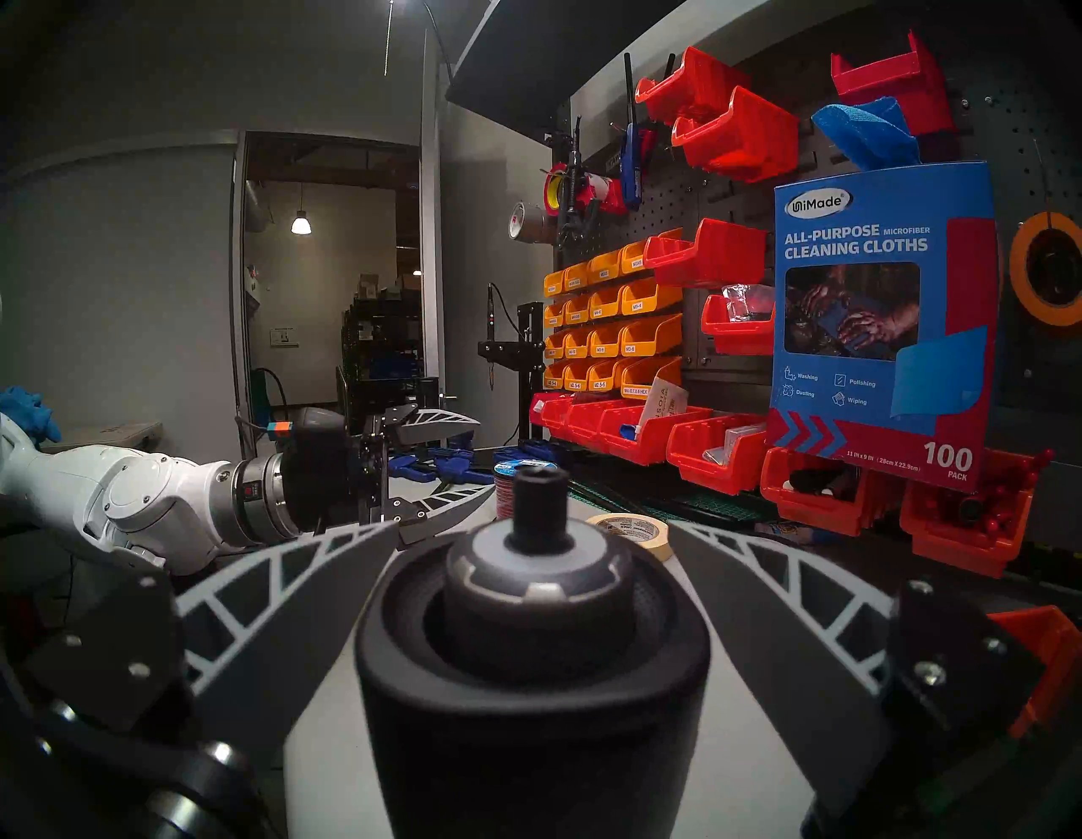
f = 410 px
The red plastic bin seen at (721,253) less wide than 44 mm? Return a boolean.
False

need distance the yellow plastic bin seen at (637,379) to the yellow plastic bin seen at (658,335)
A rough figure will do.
110 mm.

